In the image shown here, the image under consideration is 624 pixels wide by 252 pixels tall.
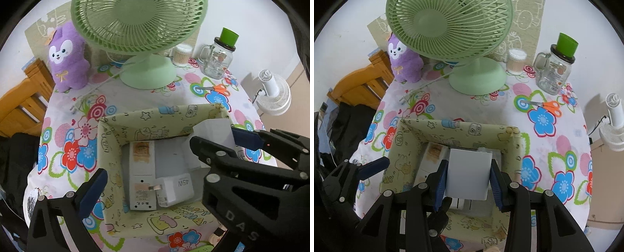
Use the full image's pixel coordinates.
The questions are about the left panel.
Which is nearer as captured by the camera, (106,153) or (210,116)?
(106,153)

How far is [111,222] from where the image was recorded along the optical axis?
10.0 centimetres

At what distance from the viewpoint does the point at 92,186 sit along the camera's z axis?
0.079 m

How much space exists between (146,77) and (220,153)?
0.288 meters

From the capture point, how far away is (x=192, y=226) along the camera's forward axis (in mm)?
99

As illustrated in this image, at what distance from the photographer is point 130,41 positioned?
146mm

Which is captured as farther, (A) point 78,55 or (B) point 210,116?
(A) point 78,55

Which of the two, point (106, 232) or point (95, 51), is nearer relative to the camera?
point (106, 232)

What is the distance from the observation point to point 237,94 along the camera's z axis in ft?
1.079

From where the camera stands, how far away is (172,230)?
0.098 m

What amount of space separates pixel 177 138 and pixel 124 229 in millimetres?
189

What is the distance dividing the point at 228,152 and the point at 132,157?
156 mm

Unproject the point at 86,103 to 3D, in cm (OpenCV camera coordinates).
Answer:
(-18.8, -8.6, 27.2)

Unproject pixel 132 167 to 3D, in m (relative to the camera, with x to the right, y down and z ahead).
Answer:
(-0.039, 0.053, 0.191)

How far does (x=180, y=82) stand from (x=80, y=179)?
355 millimetres

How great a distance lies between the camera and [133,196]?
0.173 meters

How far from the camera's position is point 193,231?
0.171 meters
